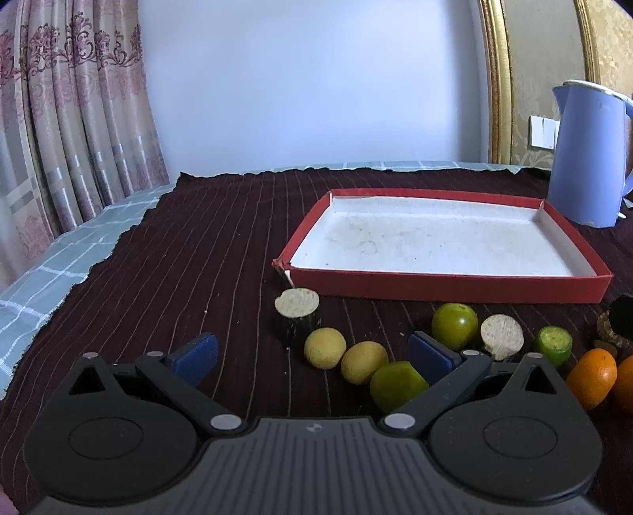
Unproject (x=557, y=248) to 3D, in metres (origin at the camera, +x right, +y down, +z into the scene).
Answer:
(0.292, -0.018, 0.266)

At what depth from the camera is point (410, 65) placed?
69.8 cm

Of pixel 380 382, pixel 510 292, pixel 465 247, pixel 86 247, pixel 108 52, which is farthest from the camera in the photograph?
pixel 108 52

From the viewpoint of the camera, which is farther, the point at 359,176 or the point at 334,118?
the point at 334,118

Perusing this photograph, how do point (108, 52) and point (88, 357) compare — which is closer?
point (88, 357)

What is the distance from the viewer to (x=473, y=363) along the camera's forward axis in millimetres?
82

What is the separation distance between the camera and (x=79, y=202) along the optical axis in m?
0.693

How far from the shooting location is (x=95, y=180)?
78.0 cm

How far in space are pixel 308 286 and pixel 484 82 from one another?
79.8 centimetres

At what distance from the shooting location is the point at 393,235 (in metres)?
0.335

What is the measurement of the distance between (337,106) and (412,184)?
49.3 cm

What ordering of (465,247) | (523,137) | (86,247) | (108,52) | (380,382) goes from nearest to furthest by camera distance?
(380,382) → (465,247) → (86,247) → (523,137) → (108,52)

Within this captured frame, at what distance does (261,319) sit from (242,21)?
995 millimetres

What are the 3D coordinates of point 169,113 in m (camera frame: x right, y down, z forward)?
(-0.567, -0.588, 0.958)

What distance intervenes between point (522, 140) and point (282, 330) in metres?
0.834

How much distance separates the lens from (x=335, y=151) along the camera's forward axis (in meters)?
0.912

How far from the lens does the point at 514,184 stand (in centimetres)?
46.7

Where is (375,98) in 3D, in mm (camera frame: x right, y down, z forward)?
(185, -499, 785)

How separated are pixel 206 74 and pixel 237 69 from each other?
0.429 ft

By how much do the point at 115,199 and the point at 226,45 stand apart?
655 mm

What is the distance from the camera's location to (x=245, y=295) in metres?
0.271

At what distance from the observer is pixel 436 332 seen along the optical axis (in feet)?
0.604

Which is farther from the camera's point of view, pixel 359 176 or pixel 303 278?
pixel 359 176
